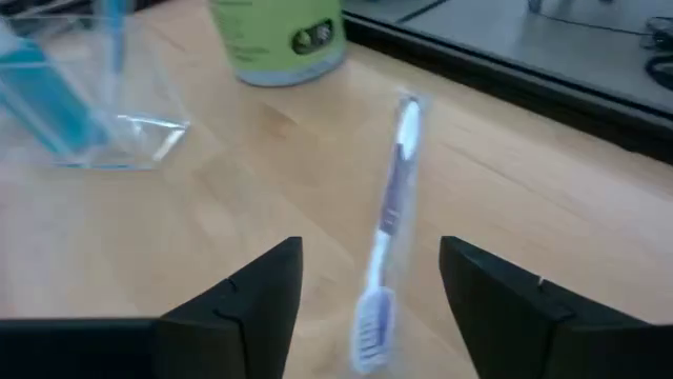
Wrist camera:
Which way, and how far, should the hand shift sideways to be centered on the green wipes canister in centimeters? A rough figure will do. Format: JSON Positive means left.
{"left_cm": 5}

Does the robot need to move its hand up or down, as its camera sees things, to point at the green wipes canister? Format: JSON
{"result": "up"}

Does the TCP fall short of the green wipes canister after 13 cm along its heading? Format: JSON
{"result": true}

